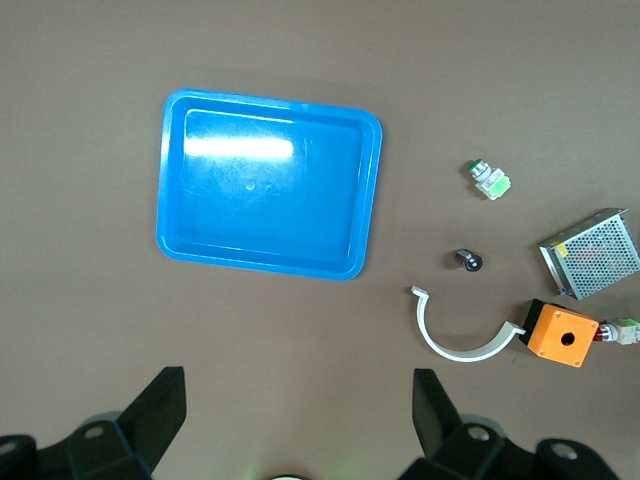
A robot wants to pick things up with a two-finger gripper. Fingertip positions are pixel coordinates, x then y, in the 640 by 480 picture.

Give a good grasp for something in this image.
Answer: [[470, 191], [497, 164]]

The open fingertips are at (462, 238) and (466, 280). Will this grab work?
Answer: Yes

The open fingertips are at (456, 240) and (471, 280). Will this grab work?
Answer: Yes

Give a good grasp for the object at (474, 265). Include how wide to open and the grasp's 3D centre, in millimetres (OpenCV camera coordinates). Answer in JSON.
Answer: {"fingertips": [[458, 272], [474, 246]], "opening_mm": 48, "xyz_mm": [229, 24, 616]}

